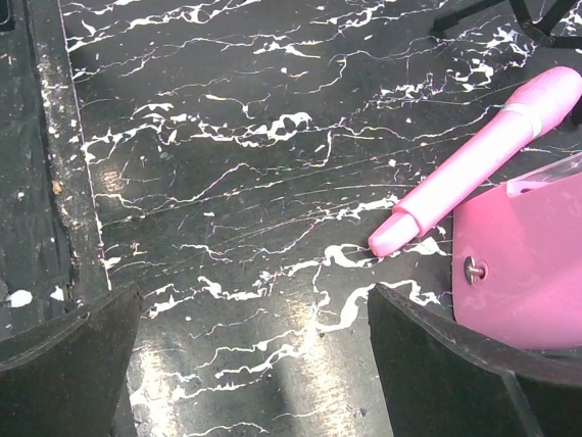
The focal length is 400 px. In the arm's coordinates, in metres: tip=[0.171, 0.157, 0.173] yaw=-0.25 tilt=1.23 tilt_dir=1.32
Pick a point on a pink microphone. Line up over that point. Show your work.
Pink microphone: at (539, 103)
Where the gripper would land: (248, 345)
Offset right in the image: about 0.236 m
Offset up in the image: about 0.188 m
Image right, in the arm's axes = (cos(yaw), sin(yaw)) = (cos(-0.25), sin(-0.25)) = (0.969, -0.247)
Image up, in the arm's axes = (-sin(yaw), cos(yaw)) = (0.247, 0.969)
Move = offset right * image right + offset up * image up = 0.236 * (0.969, -0.247) + 0.188 * (0.247, 0.969) = (0.275, 0.124) m
Goal = tip + move = (0.171, 0.157) + (0.275, 0.124) = (0.446, 0.281) m
Length of the move = sqrt(0.275^2 + 0.124^2) = 0.302 m
Lined up before moving (within 0.02 m)? 0.302 >= 0.02, so no
